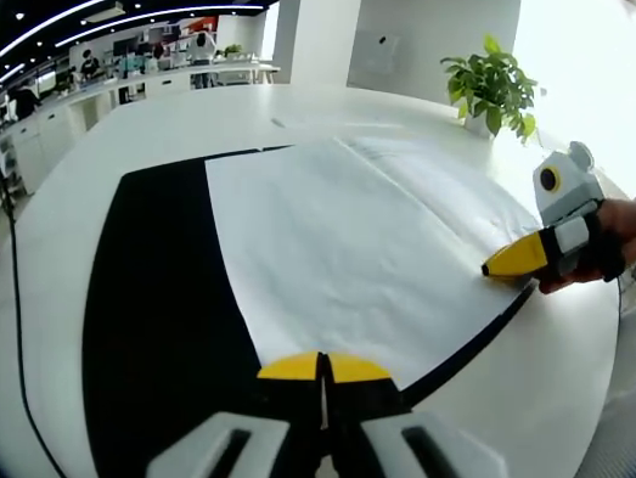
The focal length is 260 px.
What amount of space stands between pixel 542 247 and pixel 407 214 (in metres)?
0.126

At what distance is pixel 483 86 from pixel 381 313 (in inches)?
33.56

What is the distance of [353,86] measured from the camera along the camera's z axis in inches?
127.98

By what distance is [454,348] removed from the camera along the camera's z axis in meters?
0.130

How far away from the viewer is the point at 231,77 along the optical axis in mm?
3269

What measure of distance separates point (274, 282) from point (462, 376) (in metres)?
0.131

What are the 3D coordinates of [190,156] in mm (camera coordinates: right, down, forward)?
(-167, -107, 293)

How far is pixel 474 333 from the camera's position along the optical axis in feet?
0.449

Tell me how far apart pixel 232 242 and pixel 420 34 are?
3.289m

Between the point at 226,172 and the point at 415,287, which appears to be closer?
the point at 415,287

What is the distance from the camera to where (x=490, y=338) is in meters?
0.138

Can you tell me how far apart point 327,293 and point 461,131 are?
76.6 cm

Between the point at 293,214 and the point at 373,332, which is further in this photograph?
the point at 293,214

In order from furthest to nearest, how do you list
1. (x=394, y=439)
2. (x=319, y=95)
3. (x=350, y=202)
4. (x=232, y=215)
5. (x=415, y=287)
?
(x=319, y=95), (x=350, y=202), (x=232, y=215), (x=415, y=287), (x=394, y=439)

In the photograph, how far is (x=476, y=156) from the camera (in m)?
0.467

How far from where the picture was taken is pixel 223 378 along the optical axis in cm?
10.9

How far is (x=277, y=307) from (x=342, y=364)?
0.061m

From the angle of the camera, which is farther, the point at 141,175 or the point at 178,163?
the point at 178,163

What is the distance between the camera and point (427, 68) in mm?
2235

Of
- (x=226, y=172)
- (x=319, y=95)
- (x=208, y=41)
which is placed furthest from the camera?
(x=208, y=41)

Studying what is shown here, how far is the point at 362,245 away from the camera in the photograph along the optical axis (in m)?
0.191

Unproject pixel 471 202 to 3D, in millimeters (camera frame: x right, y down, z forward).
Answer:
(180, -42, 261)

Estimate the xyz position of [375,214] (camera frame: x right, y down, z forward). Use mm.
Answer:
(50, -21, 221)
